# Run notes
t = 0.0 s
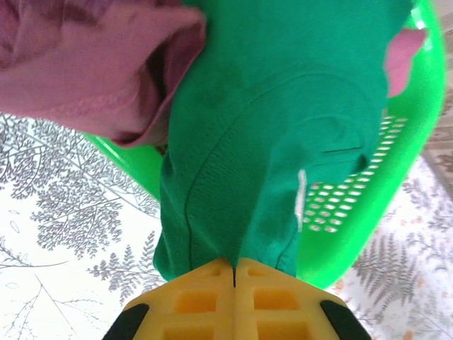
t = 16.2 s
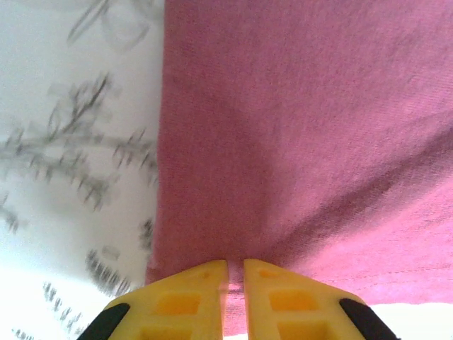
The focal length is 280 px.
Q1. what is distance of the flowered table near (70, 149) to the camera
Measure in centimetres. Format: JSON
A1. {"answer_cm": 6.8}

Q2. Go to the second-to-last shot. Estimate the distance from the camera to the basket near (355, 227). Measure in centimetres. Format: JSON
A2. {"answer_cm": 19.7}

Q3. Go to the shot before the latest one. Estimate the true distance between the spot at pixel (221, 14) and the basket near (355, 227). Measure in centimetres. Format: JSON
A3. {"answer_cm": 16.6}

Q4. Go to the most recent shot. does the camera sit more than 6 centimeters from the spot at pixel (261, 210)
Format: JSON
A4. {"answer": true}

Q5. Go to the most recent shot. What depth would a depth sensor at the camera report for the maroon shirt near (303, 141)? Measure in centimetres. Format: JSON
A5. {"answer_cm": 7.4}

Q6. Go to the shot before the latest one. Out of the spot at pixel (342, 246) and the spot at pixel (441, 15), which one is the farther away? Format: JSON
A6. {"answer": "spot at pixel (441, 15)"}

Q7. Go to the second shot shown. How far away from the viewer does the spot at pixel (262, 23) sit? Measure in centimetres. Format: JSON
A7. {"answer_cm": 6.1}

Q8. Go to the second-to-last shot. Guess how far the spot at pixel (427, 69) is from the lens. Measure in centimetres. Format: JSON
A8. {"answer_cm": 24.0}

